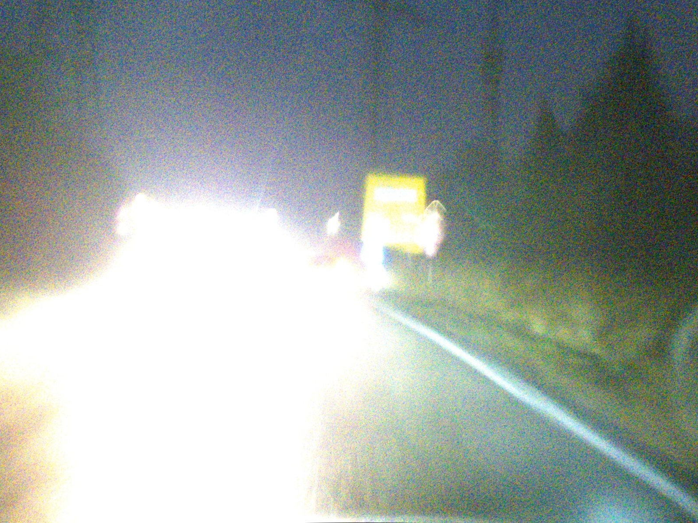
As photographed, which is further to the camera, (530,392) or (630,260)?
(630,260)

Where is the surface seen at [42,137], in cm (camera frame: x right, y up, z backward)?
(-1386, 535, -3209)

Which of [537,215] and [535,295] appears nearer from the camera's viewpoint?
[535,295]

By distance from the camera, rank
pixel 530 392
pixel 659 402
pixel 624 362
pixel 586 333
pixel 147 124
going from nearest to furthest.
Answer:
1. pixel 659 402
2. pixel 530 392
3. pixel 624 362
4. pixel 586 333
5. pixel 147 124

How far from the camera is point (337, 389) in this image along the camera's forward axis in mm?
8055

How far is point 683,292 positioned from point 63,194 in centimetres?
2625

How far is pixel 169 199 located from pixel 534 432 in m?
26.1

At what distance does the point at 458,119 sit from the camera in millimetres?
39991

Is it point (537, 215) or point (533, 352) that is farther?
point (537, 215)

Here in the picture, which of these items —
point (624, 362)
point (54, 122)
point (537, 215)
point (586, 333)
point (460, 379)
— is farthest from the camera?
point (54, 122)

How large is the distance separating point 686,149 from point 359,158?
25.7 meters

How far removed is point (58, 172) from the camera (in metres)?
32.7

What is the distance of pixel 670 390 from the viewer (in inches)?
333

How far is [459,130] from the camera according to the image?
40.1 metres

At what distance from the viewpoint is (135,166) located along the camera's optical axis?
97.8 ft

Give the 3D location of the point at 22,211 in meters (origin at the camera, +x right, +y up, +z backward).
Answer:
(-11.11, 1.64, -24.20)

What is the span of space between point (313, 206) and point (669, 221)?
1031 inches

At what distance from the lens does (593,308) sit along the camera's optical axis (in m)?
16.4

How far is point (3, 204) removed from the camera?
25240mm

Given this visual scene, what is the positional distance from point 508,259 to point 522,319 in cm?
1018

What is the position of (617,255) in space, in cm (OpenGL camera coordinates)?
(757, 17, -1970)

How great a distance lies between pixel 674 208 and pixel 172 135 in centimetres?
2075

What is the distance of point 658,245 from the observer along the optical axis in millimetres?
17466
